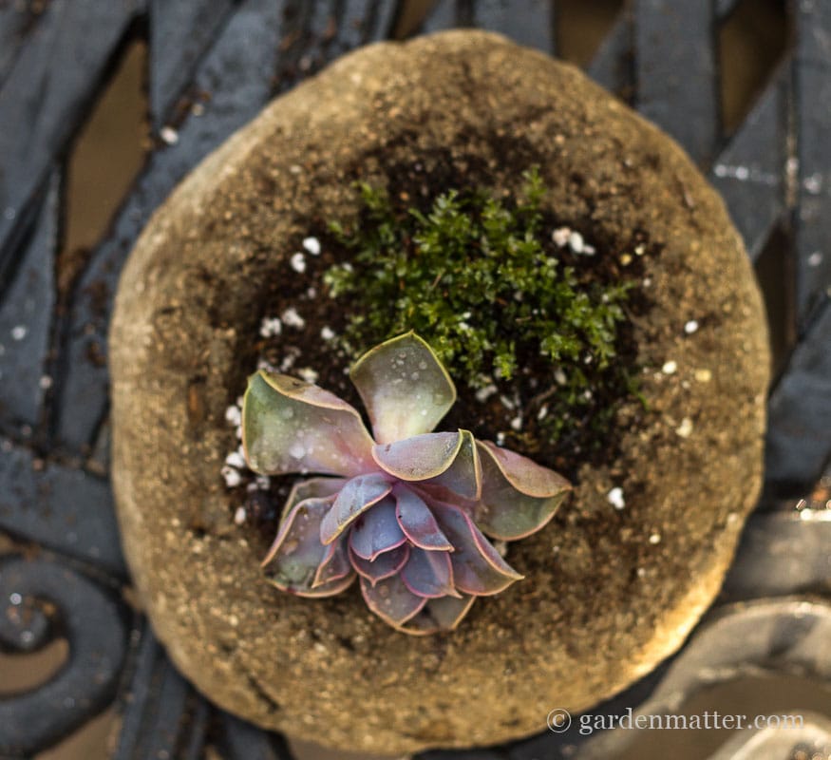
> Width of the hypertufa planter please. Give it in inches. Roughly is fine.
8
> How far does the hypertufa planter lie from the point of view of this shot, in inches? Roughly is fine.
13
> how long the green moss clump is, in inches? Roughly is fine.
4
> Would a 1.4 inches slot accommodate the purple succulent rosette widthwise? Yes or no?
No.
> Quick one: depth of the purple succulent rosette, in inches? Roughly is fine.
11
